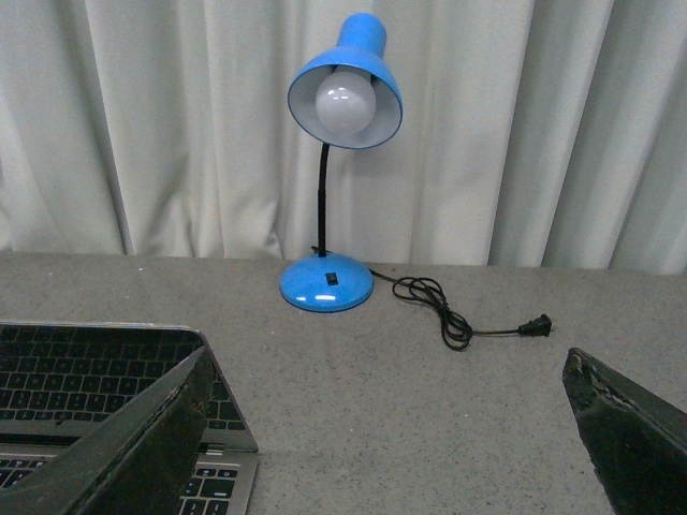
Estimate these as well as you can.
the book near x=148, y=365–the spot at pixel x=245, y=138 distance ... no book visible
camera depth of the spot at pixel x=473, y=390 ... 46.8 centimetres
the spot at pixel x=642, y=23 depth from viewpoint ... 54.5 centimetres
distance camera to the blue desk lamp ... 61.1 centimetres
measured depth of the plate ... not in frame
